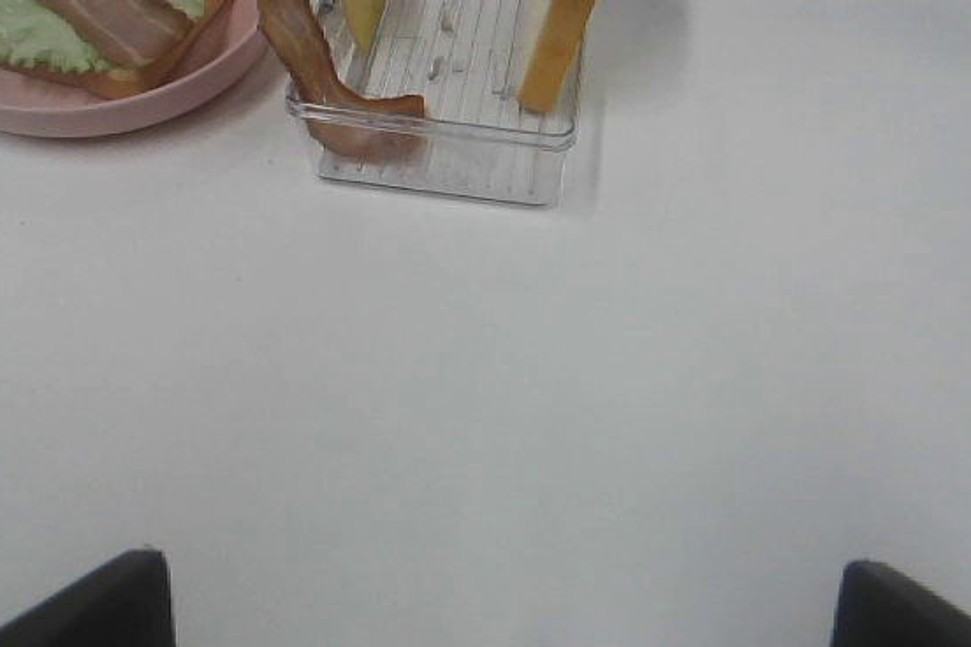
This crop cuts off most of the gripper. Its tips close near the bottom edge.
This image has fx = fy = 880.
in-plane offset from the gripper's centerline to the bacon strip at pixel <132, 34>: 0.178 m left, then 0.080 m up.
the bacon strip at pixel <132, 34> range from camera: 0.436 m.
